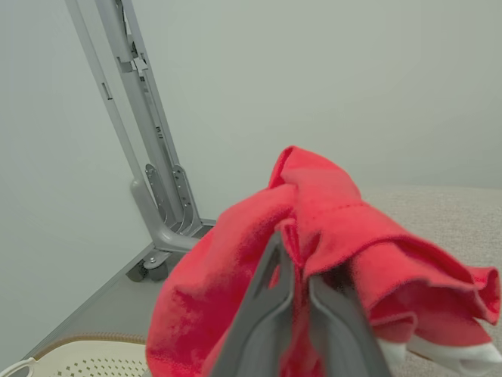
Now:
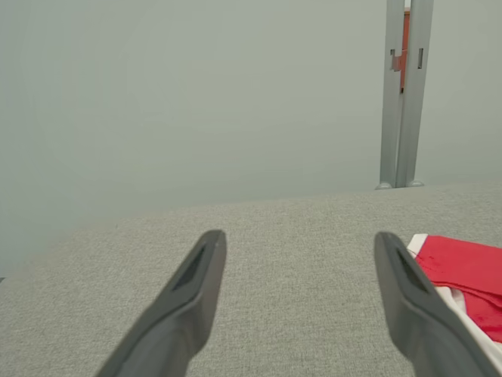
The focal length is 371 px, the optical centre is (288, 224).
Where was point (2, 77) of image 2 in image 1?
[250, 37]
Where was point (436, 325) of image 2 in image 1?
on the gripper
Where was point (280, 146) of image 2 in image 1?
out of view
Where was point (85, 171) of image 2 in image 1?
[304, 133]
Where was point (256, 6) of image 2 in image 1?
out of view
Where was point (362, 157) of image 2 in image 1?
out of view
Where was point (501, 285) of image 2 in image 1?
out of view
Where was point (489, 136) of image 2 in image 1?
out of view
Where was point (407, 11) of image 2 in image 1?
out of view
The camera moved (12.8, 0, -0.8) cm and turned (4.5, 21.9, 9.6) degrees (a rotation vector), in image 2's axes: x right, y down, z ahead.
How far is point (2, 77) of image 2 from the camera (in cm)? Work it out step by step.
Same point in image 1: (250, 37)
Lens distortion: too large to triangulate
Depth by eye ≈ 65.2 cm
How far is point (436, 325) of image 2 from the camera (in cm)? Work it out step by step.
Same point in image 1: it moves with the camera, so can't triangulate
Depth by eye ≈ 7.7 cm
